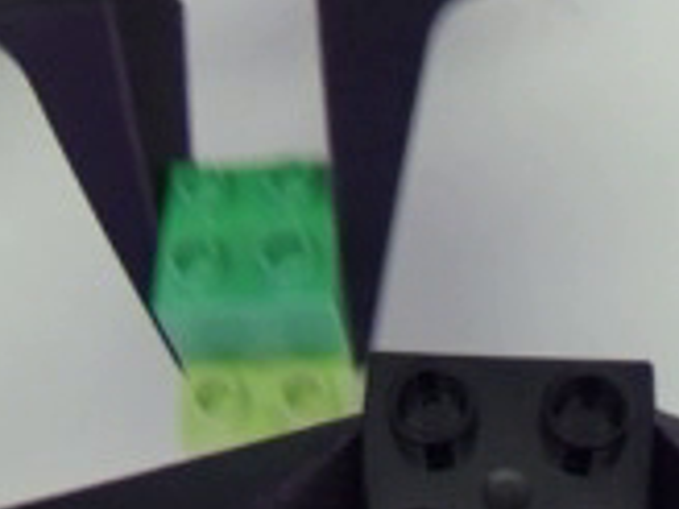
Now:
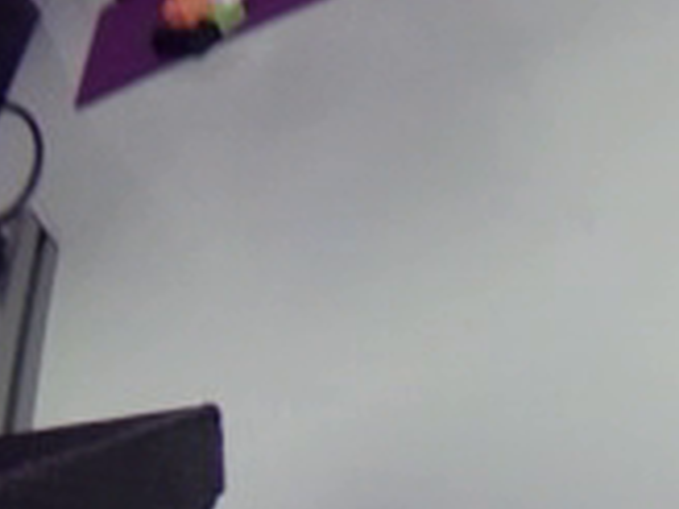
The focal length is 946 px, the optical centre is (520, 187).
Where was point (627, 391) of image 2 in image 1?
[615, 228]
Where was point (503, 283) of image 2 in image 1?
[469, 78]
